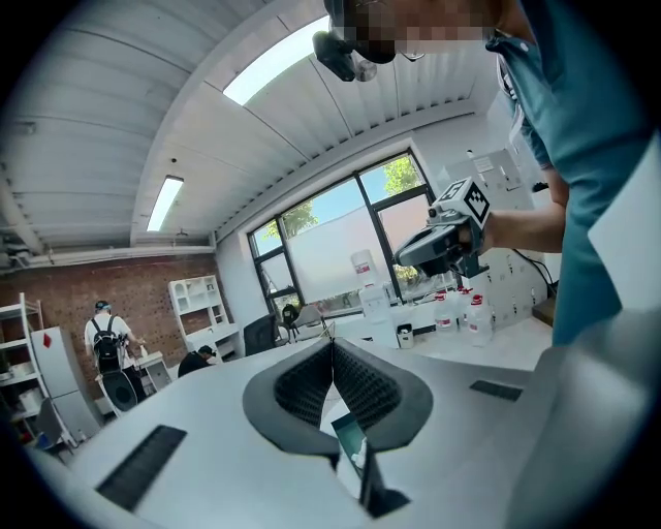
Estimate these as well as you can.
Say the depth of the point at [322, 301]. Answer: Roughly 3.4 m.
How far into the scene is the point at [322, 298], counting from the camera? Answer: Roughly 3.4 m.
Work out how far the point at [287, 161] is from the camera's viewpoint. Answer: Roughly 2.6 m.
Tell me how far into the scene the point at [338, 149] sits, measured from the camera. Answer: Roughly 2.5 m.
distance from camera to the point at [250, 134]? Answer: Roughly 1.7 m.
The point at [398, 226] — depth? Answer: Roughly 2.7 m.
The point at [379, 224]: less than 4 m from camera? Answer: Yes.
